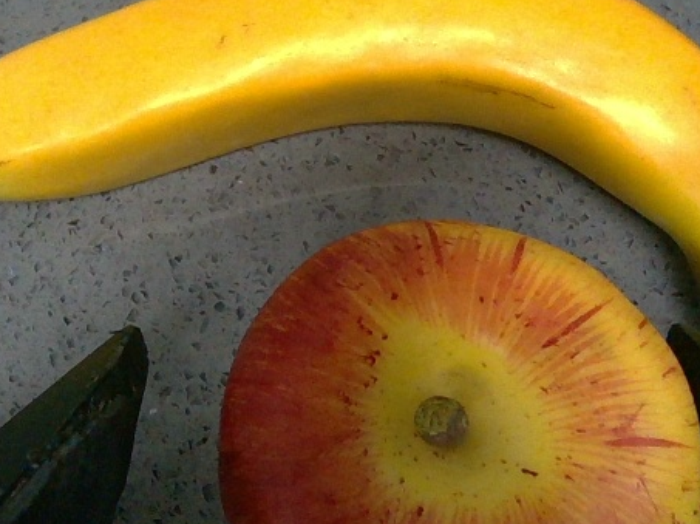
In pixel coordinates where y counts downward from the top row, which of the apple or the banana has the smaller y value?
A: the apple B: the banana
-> B: the banana
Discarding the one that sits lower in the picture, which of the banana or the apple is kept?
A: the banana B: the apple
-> A: the banana
